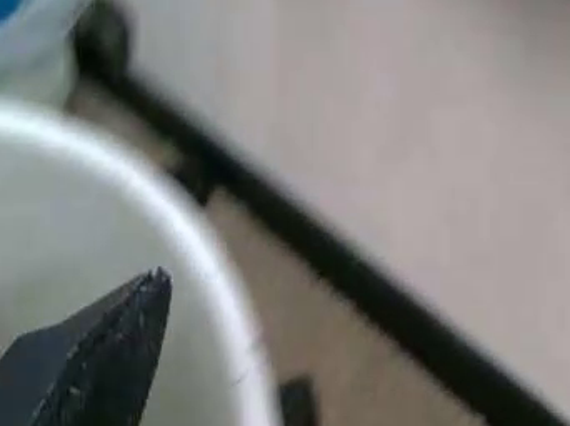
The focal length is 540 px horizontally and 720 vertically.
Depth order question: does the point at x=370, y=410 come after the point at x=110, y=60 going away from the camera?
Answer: no
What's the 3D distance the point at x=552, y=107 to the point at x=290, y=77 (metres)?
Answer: That's roughly 0.236 metres.
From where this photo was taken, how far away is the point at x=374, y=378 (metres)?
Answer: I'd estimate 0.488 metres.
